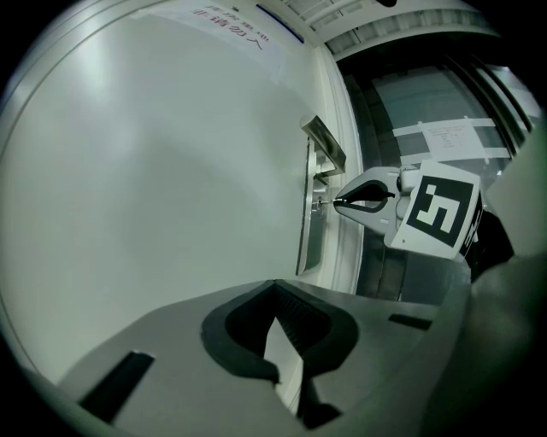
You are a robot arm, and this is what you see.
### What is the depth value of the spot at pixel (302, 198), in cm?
About 22.3 cm.

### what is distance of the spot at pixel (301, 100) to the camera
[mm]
229 mm, roughly.

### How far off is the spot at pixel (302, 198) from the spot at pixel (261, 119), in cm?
They're about 14.3 cm apart.

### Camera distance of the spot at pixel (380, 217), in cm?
It's 14.8 cm away.

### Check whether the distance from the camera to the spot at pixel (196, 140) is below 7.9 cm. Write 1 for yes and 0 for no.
0

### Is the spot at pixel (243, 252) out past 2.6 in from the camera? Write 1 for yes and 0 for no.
1

